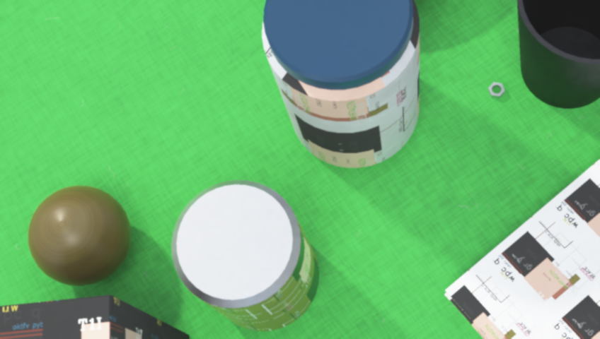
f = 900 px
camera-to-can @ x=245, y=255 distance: 0.50 m.
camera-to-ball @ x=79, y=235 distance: 0.57 m.
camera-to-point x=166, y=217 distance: 0.63 m.
